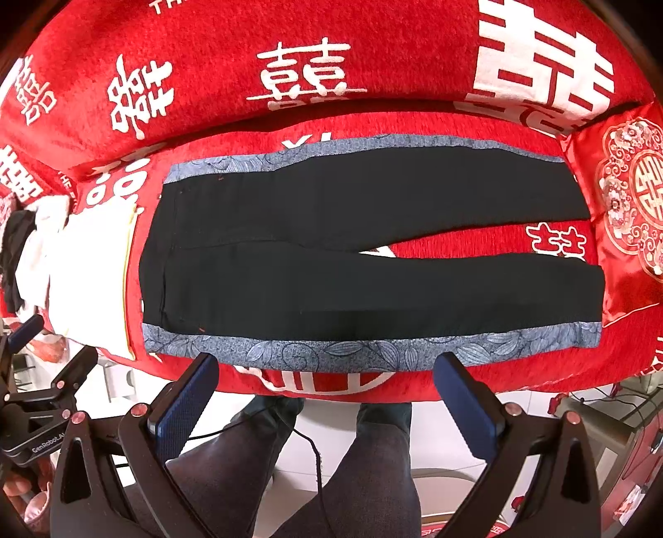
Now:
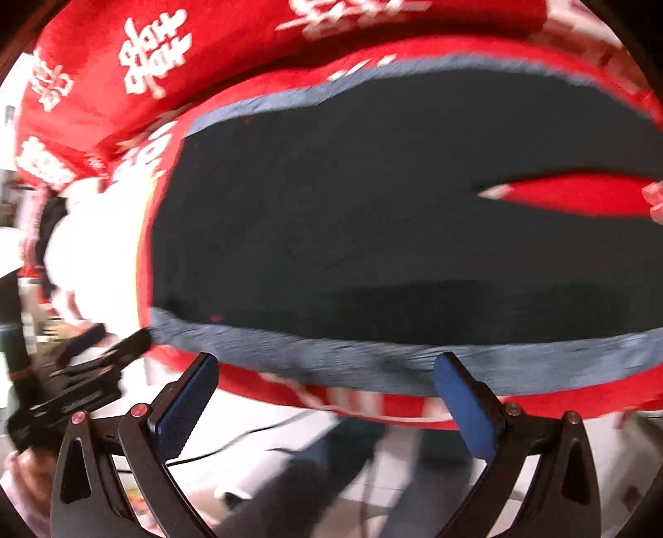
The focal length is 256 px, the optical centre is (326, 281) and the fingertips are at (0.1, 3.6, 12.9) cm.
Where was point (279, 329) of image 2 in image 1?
[247, 335]
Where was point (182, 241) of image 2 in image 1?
[171, 273]
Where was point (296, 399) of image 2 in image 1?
[258, 385]
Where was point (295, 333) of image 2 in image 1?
[259, 337]
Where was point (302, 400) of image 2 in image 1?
[263, 385]
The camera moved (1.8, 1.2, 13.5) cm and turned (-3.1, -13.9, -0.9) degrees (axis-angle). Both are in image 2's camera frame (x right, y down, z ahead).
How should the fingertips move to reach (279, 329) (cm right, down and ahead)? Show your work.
Same point in image 1: (247, 335)
Lens distortion: too large to triangulate
Depth ~ 22.2 cm
Right of the camera = (x - centre x) * depth / focal length = (279 - 326) * 22.2 / 256 = -4.1 cm
Down from the camera = (y - centre y) * depth / focal length = (329 - 281) * 22.2 / 256 = 4.2 cm
From the fingertips = (right, down, depth) - fingertips = (-4.1, 4.2, 22.2) - (0.1, 3.6, 12.9) = (-4.2, 0.6, 9.3) cm
Would closing now pinch that exact spot? no
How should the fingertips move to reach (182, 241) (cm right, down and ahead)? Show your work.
Same point in image 1: (171, 273)
Lens distortion: too large to triangulate
Depth ~ 26.8 cm
Right of the camera ~ -17.0 cm
Down from the camera ~ -4.9 cm
From the fingertips = (right, down, depth) - fingertips = (-17.0, -4.9, 26.8) - (0.1, 3.6, 12.9) = (-17.1, -8.5, 13.9) cm
Would closing now pinch that exact spot? no
